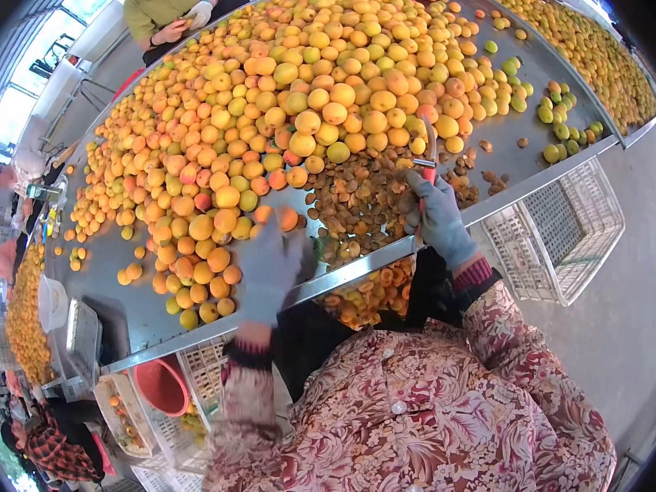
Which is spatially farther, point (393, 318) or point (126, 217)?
point (126, 217)

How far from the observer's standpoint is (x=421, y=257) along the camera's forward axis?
0.478 meters

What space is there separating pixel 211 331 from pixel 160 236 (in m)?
0.206

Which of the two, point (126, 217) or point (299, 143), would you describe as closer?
point (299, 143)

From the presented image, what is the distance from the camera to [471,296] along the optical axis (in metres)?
0.279

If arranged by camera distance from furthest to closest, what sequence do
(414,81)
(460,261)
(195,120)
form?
1. (195,120)
2. (414,81)
3. (460,261)

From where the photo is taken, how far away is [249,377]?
268 mm

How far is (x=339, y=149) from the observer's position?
16.88 inches

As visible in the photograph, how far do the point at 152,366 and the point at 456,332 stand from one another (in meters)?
0.876

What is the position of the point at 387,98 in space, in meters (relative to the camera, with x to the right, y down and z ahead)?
(0.107, -0.263, 0.387)

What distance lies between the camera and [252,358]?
10.95 inches

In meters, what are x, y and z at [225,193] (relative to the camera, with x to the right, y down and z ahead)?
(-0.185, -0.098, 0.427)

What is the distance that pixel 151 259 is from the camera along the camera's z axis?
52.5 cm

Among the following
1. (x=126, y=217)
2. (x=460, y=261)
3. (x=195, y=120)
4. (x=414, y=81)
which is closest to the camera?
(x=460, y=261)

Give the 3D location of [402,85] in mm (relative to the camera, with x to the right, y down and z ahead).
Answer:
(134, -290, 373)

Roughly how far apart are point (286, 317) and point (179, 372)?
46.6 centimetres

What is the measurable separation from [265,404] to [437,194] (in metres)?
0.344

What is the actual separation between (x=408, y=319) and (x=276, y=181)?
0.361m

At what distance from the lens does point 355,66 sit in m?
0.405

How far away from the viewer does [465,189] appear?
394 mm

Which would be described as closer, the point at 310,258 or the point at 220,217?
the point at 220,217

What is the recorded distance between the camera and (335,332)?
47.3 cm

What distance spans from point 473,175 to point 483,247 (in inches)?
15.97
